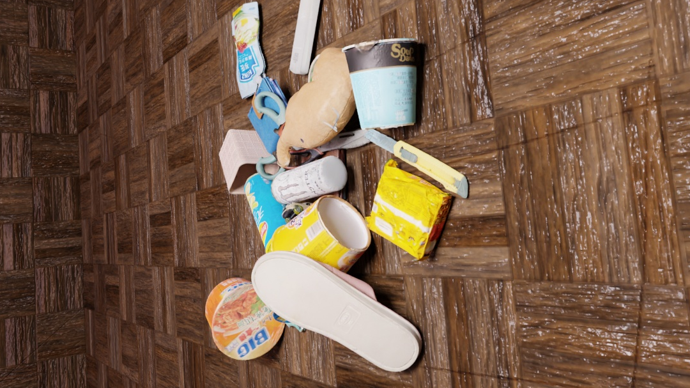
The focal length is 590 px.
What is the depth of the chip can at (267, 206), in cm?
109.3
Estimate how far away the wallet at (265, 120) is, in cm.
114.8
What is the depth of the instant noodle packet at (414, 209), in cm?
83.9
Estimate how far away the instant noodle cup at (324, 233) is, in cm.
93.8
